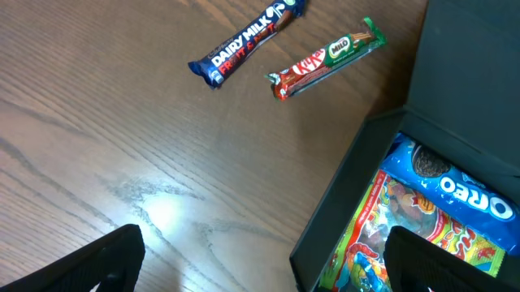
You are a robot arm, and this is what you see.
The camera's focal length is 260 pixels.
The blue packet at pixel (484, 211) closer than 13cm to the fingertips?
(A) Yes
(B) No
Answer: B
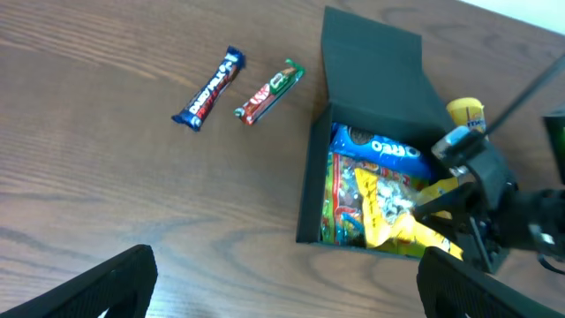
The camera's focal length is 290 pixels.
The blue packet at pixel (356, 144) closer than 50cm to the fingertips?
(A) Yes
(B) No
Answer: A
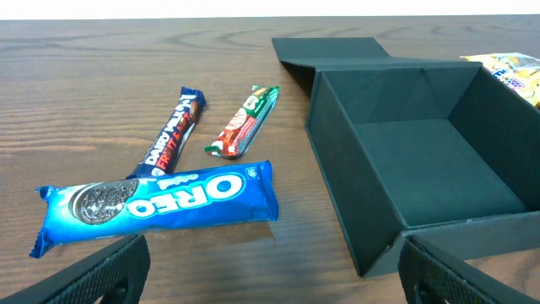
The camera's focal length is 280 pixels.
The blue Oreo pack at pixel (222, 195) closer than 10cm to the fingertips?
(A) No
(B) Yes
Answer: A
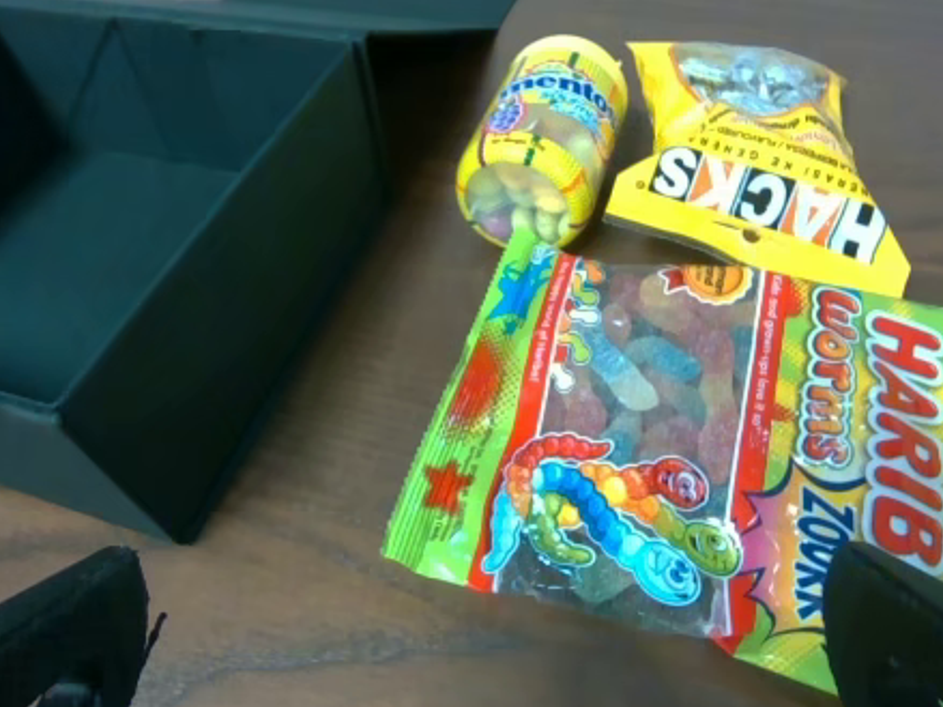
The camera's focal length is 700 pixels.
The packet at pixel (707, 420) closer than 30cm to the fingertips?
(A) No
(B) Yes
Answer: B
